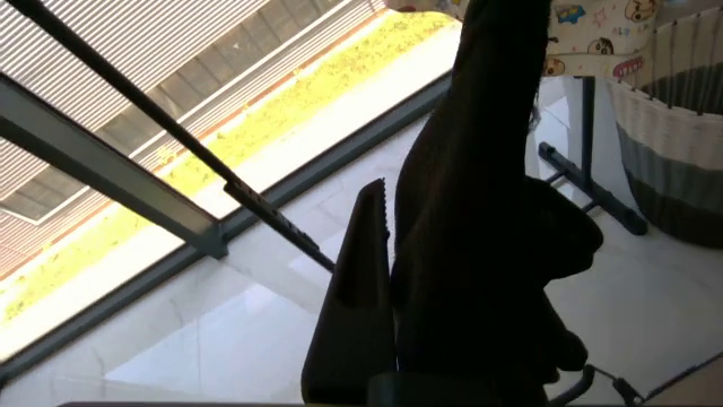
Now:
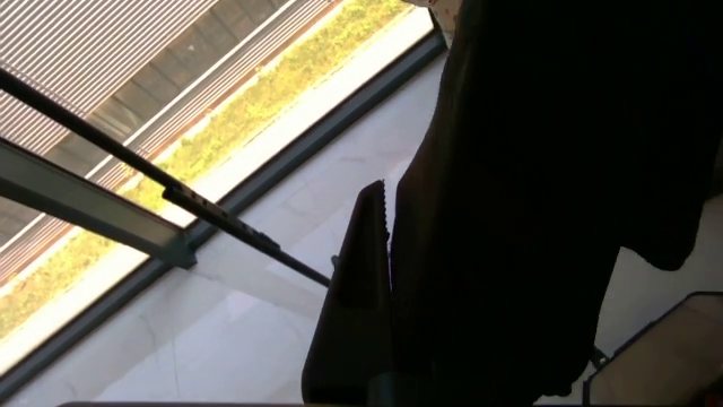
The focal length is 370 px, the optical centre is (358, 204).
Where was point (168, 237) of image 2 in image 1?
[204, 227]
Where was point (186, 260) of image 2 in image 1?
[219, 251]
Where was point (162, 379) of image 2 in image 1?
[186, 362]
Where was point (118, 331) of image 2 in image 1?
[147, 312]
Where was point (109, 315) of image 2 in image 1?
[140, 295]
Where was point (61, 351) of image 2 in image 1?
[93, 323]
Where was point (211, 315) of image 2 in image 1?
[238, 307]
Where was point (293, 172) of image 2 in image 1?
[329, 176]
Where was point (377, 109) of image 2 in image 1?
[418, 122]
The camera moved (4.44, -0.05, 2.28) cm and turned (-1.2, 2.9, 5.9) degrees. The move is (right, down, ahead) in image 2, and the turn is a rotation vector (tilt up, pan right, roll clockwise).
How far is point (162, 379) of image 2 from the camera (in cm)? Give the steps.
Same point in image 1: (186, 362)
Lens distortion: small
Corrected for the turn = (186, 362) rotated by (1.2, -2.9, -5.9) degrees = (182, 375)
Parallax in x = 182 - 162 = 20 px
Pixels from centre = 182 - 358 = -176 px
Depth = (focal length * move right - pixels from centre * move ahead) / parallax = (370 * 4.44 - (-176) * 2.28) / 20 = (1642.8 - (-401.28)) / 20 = 2044.08 / 20 = 102.2 cm
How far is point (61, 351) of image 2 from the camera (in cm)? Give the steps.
Same point in image 1: (93, 323)
Lens distortion: small
Corrected for the turn = (93, 323) rotated by (1.2, -2.9, -5.9) degrees = (80, 347)
Parallax in x = 80 - 61 = 19 px
Pixels from centre = 80 - 358 = -278 px
Depth = (focal length * move right - pixels from centre * move ahead) / parallax = (370 * 4.44 - (-278) * 2.28) / 19 = (1642.8 - (-633.84)) / 19 = 2276.64 / 19 = 119.8 cm
